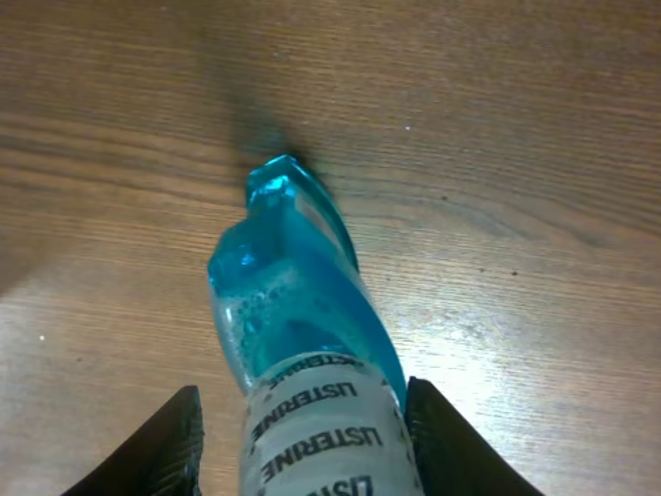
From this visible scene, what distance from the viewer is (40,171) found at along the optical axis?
0.682 feet

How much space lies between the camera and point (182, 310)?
0.240 meters

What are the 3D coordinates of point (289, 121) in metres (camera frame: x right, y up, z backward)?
(-0.020, 0.060, -0.210)

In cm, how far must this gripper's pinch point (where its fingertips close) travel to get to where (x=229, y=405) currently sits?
18.6

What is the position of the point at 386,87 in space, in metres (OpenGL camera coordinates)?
(0.025, 0.074, -0.209)

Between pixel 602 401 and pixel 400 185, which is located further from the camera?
pixel 602 401

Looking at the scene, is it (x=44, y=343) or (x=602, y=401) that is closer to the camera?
(x=44, y=343)

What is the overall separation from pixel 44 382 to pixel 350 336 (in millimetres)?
236

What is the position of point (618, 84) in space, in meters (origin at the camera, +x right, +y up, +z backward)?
(0.131, 0.075, -0.217)

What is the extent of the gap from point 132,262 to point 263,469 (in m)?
0.187

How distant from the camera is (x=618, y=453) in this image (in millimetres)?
295

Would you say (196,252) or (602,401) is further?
(602,401)

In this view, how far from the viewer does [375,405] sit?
80 mm

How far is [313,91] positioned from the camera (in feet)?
0.678

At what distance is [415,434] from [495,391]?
0.690ft

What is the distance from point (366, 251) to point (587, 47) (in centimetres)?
13.5

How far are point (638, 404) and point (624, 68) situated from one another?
0.193 meters

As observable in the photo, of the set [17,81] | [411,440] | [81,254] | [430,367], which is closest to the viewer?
[411,440]

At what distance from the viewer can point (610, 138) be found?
225mm

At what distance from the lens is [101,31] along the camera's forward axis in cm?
19.0

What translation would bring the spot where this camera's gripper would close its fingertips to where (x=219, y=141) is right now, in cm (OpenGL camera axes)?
(-4.4, 8.6, -11.6)

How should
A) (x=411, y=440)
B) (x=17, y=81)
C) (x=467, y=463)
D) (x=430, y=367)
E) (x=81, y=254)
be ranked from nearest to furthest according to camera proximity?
(x=467, y=463)
(x=411, y=440)
(x=17, y=81)
(x=81, y=254)
(x=430, y=367)

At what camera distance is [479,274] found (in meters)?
0.245

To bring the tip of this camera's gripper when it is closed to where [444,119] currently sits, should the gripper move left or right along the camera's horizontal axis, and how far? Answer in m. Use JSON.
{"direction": "right", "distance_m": 0.062}

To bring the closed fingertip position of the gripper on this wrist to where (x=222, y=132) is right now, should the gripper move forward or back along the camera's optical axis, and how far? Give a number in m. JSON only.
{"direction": "forward", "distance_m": 0.115}

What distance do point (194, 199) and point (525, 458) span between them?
0.839 feet

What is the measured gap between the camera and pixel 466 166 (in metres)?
0.224
